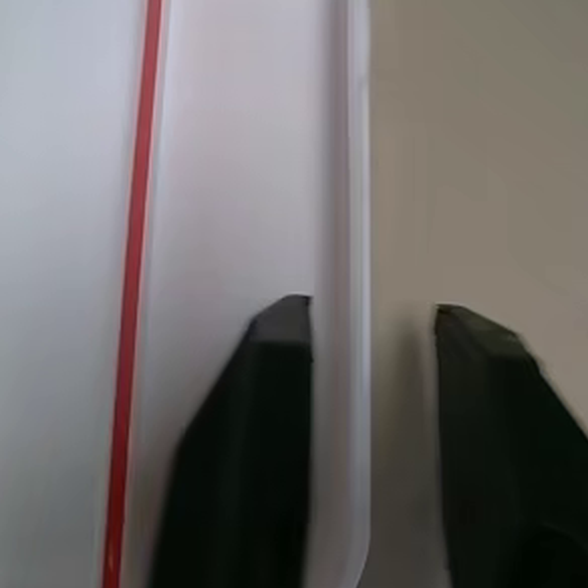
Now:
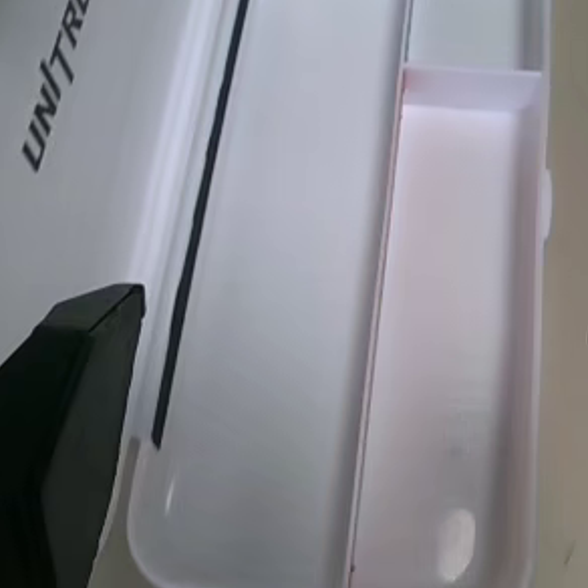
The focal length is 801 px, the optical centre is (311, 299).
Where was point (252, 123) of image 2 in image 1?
out of view
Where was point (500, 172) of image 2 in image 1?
[308, 7]
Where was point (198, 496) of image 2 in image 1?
out of view
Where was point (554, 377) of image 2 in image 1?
[395, 277]
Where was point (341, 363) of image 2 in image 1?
[100, 287]
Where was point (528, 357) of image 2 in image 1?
[357, 253]
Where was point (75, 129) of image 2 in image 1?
out of view
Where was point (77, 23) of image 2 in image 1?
out of view
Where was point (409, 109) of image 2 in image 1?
out of view
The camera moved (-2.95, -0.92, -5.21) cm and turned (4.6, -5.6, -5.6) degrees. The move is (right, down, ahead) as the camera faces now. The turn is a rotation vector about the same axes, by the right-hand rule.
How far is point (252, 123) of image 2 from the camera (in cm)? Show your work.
In image 1: out of view, so can't triangulate
Estimated depth ~ 21.5 cm
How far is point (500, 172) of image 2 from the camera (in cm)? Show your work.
In image 1: (308, 7)
Lens distortion: small
Without the rotation = (308, 7) rotated by (-4.6, 5.6, 5.6) degrees = (410, 81)
Parallax in y = 81 - 172 = -91 px
Pixels from centre = 81 - 299 = -218 px
Depth = (focal length * move down - pixels from centre * move ahead) / parallax = (801 * (-0.92) - (-218) * (-5.21)) / (-91) = (-736.92 - 1135.78) / (-91) = -1872.7 / (-91) = 20.6 cm
